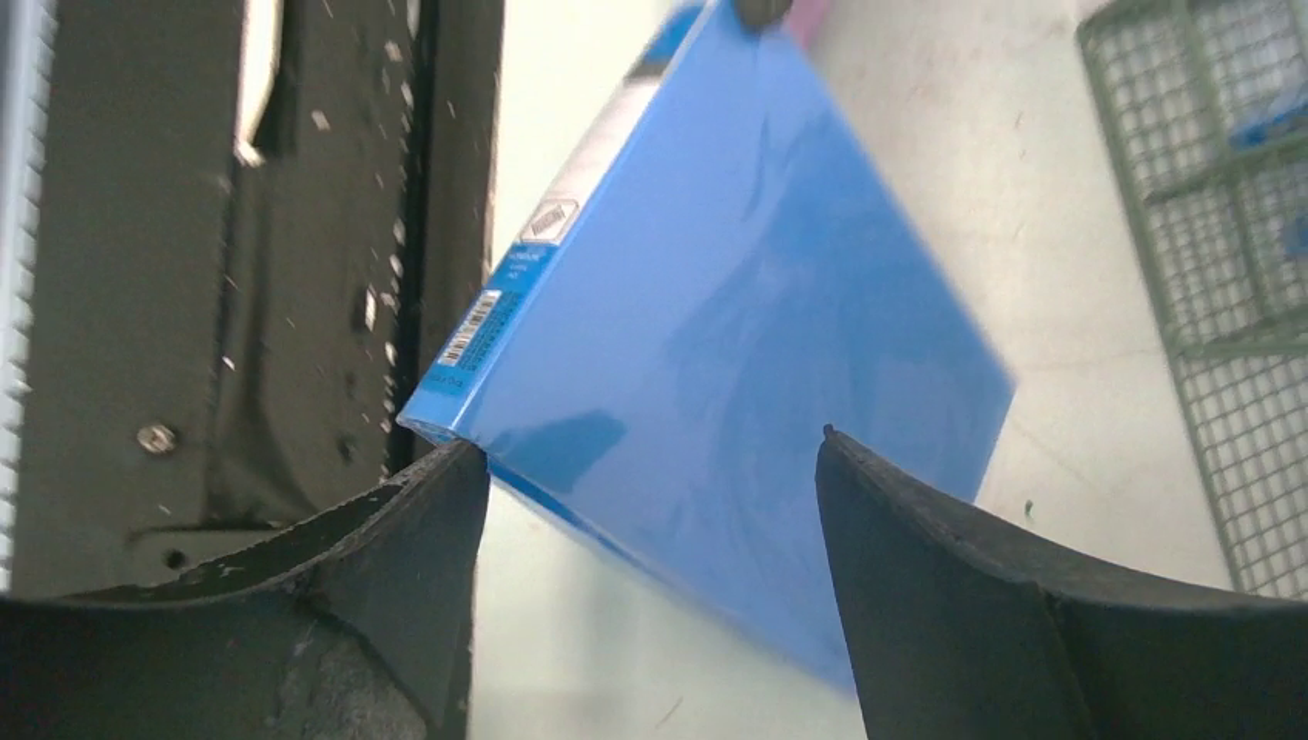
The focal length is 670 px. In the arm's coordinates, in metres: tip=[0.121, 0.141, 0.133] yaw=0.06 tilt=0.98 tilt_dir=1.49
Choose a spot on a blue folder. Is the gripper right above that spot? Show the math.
Blue folder: at (714, 312)
Where the gripper would land: (636, 442)
Offset right in the image ≈ 0.024 m
Offset up in the image ≈ 0.037 m
Image right, in the arm's axes = (cos(yaw), sin(yaw)) = (cos(0.06), sin(0.06)) = (0.998, 0.060)
Image up, in the arm's axes = (-sin(yaw), cos(yaw)) = (-0.060, 0.998)
Move = offset right · image right + offset up · image up = 0.024 · (0.998, 0.060) + 0.037 · (-0.060, 0.998) = (0.022, 0.038) m
Target = tip + move = (0.121, 0.141) + (0.022, 0.038) = (0.143, 0.179) m
Length of the move = √(0.022² + 0.038²) = 0.044 m
Lined up (within 0.02 m)? 0.044 ≥ 0.02, so no
